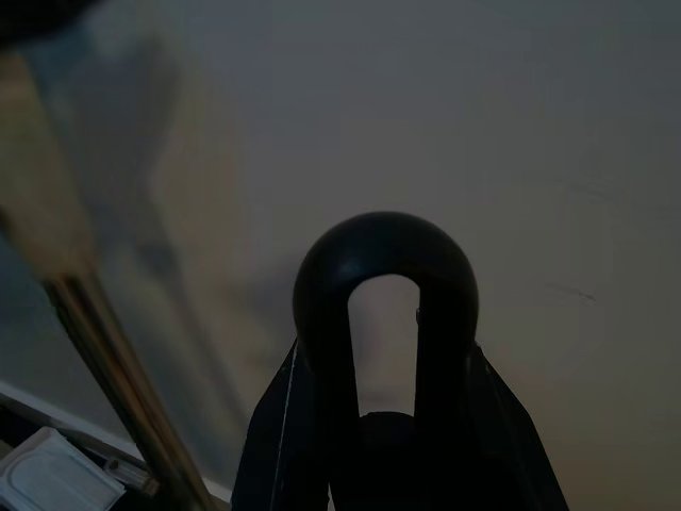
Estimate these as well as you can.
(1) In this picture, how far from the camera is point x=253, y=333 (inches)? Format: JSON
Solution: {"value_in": 13.2}
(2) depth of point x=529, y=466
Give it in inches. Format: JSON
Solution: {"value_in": 2.5}
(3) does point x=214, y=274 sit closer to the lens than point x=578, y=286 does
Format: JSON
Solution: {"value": false}
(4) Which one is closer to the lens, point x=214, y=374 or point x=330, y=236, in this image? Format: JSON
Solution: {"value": "point x=330, y=236"}
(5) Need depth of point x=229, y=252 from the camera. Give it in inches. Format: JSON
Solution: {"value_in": 11.4}
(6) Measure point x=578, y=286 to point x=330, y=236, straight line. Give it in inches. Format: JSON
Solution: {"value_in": 7.2}
